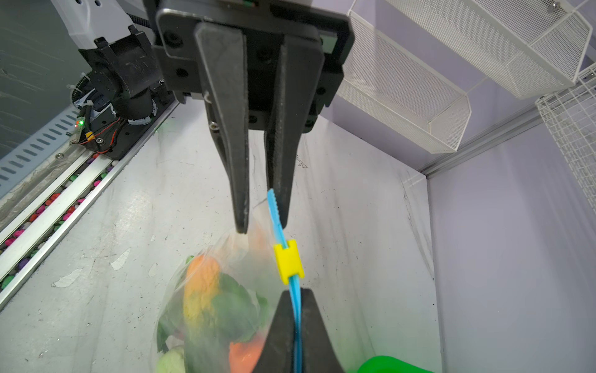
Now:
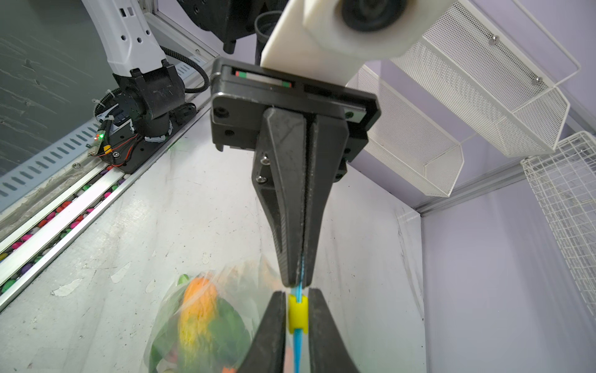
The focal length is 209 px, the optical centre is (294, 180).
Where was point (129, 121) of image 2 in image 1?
[110, 105]
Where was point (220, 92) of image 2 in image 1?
moved
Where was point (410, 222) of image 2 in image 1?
[416, 186]
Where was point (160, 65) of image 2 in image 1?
[128, 33]
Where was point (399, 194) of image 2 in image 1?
[403, 158]
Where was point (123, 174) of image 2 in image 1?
[111, 161]
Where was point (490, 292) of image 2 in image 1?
[502, 245]
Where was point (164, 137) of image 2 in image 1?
[149, 119]
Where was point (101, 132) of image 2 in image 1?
[81, 119]
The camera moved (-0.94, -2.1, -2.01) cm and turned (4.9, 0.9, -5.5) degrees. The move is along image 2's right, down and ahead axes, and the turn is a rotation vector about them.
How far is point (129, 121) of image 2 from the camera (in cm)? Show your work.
Match in image 1: (110, 105)
Lens distortion: small
Corrected for the turn = (110, 105) rotated by (-4.9, -0.9, 5.5) degrees = (117, 107)
Disparity in y = 107 - 121 = -14 px
Pixels from centre = 107 - 180 = -73 px
Depth = (focal length × move down - pixels from centre × move ahead) / disparity = (209 × (-2.1) - (-73) × (-2.01)) / (-14) = (-438.9 - 146.73) / (-14) = -585.63 / (-14) = 41.8 cm
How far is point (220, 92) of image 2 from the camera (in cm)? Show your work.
Match in image 1: it moved, so can't triangulate
Depth by eye ≈ 10.1 cm
